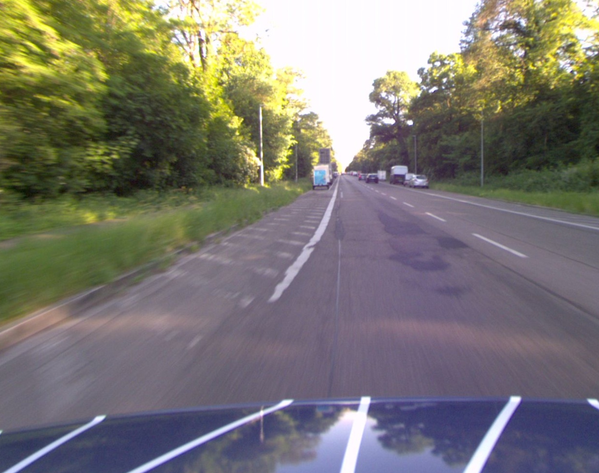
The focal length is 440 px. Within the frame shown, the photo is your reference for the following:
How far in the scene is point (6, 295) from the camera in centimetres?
528

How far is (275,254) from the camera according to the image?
32.3 ft

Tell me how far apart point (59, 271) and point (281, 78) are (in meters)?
62.9

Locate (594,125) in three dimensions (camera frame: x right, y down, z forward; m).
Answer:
(21.86, -8.07, 28.99)

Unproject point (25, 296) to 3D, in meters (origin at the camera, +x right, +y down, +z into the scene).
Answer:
(-2.97, 0.61, 5.62)

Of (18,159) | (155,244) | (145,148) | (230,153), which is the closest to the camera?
(155,244)

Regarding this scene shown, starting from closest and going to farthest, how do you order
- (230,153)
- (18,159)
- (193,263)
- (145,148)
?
1. (193,263)
2. (18,159)
3. (145,148)
4. (230,153)

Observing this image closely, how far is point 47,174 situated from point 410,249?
11.6 metres

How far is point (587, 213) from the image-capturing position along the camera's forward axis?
51.2 ft

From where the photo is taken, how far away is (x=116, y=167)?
688 inches

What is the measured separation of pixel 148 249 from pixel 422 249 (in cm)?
524

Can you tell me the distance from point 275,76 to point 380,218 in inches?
1788

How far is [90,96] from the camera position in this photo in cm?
1381

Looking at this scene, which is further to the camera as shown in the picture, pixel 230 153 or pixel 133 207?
pixel 230 153

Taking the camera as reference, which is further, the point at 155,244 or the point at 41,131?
the point at 41,131

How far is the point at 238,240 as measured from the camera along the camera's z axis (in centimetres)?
1215

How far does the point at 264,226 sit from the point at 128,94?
6.88m

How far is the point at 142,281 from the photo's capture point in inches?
307

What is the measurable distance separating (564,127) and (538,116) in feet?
14.5

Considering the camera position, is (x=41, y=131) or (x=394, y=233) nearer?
(x=394, y=233)

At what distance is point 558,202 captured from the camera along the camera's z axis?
1866cm

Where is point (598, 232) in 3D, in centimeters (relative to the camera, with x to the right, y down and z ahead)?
(787, -7, 1062)

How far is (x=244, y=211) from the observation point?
52.8ft
